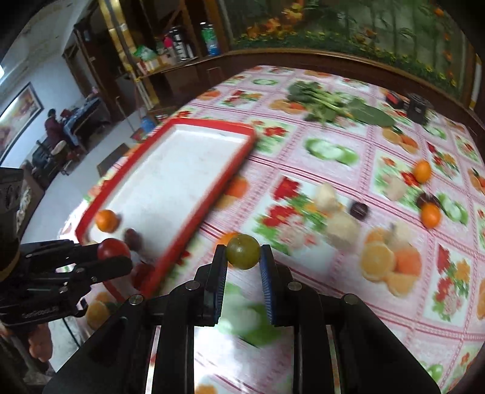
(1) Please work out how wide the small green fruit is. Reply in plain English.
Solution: From the image, the width of the small green fruit is estimated at 2.1 cm.
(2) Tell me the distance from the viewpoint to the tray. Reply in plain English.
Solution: From the lens, the tray is about 21.0 cm away.
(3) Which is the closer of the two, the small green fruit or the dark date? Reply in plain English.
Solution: The nearer to the camera, of the small green fruit and the dark date, is the small green fruit.
